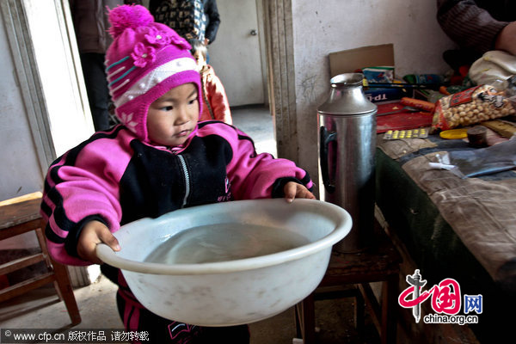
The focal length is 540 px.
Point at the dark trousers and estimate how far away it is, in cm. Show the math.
Position in the image: (96, 89)
Opposite edges: (91, 52), (102, 129)
Span in the image = sqrt((102 - 91)^2 + (129 - 52)^2) = 78 px
True span ≈ 34.2 cm
Depth = focal length * true span / span in the image = 540 * 34.2 / 78 = 236.8 cm
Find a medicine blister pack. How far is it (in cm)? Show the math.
Position in the image: (407, 133)
Opposite edges: (383, 135), (427, 132)
Span in the image = sqrt((427 - 383)^2 + (135 - 132)^2) = 44 px
True span ≈ 11.0 cm
Depth = focal length * true span / span in the image = 540 * 11.0 / 44 = 135.0 cm
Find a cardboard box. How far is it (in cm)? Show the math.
Position in the image: (360, 58)
Opposite edges: (329, 64), (393, 52)
Span in the image = sqrt((393 - 329)^2 + (64 - 52)^2) = 65 px
True span ≈ 19.7 cm
Depth = focal length * true span / span in the image = 540 * 19.7 / 65 = 163.7 cm
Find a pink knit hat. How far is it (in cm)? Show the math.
Position in the image: (144, 65)
Opposite edges: (143, 7), (146, 141)
Span in the image = sqrt((146 - 143)^2 + (141 - 7)^2) = 134 px
True span ≈ 24.1 cm
Depth = focal length * true span / span in the image = 540 * 24.1 / 134 = 97.1 cm
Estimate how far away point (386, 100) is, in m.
1.654
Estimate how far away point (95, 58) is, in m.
2.370
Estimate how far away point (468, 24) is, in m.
1.522
